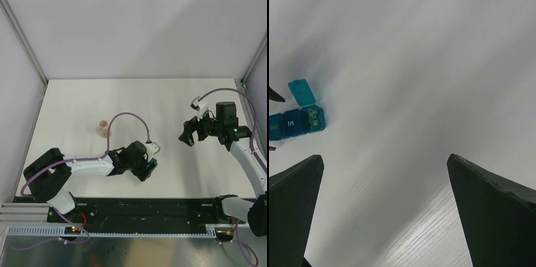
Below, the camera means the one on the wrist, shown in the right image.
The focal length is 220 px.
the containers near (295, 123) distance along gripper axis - 13 cm
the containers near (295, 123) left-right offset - left 13 cm
